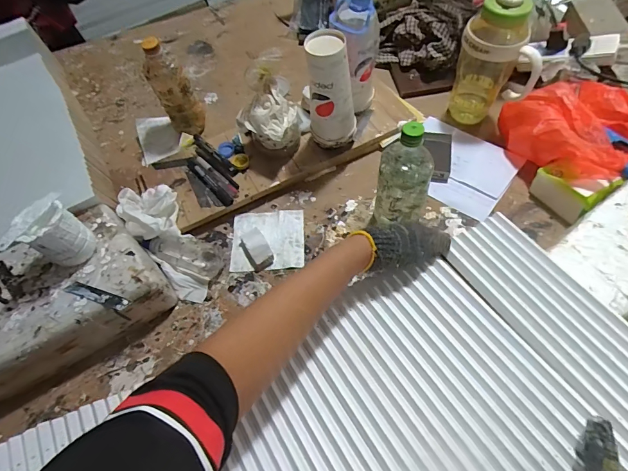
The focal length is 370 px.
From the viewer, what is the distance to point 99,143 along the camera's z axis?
82.0cm

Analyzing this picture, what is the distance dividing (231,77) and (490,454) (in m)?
0.87

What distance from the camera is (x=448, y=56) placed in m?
0.81

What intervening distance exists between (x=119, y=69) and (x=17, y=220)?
592 millimetres

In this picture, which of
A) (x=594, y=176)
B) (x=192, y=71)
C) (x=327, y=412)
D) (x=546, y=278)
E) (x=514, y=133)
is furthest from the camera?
(x=192, y=71)

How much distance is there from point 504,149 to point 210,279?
598 mm

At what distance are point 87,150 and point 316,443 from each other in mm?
614

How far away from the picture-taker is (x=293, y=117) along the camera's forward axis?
67.9 cm

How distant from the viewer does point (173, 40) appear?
95.9cm

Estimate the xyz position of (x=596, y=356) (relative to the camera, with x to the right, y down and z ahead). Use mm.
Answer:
(316, 135, 418)

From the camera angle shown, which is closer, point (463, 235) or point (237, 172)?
point (463, 235)

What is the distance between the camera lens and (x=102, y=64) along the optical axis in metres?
0.93

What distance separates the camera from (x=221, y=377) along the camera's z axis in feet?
1.08

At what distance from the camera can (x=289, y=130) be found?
2.191ft

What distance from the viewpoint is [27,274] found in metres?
0.54

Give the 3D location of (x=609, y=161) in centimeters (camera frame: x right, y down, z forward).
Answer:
(45.1, -11.3, 57.0)

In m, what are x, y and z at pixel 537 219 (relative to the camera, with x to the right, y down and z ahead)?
(0.387, -0.028, 0.647)

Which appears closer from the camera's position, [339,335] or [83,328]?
[339,335]

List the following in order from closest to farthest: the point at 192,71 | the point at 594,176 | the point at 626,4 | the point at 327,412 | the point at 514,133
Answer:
the point at 327,412 < the point at 594,176 < the point at 514,133 < the point at 192,71 < the point at 626,4

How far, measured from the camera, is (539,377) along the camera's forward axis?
41.1 centimetres

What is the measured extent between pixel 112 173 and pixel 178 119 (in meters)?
0.17

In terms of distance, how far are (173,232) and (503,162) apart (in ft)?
2.02

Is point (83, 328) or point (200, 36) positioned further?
point (200, 36)
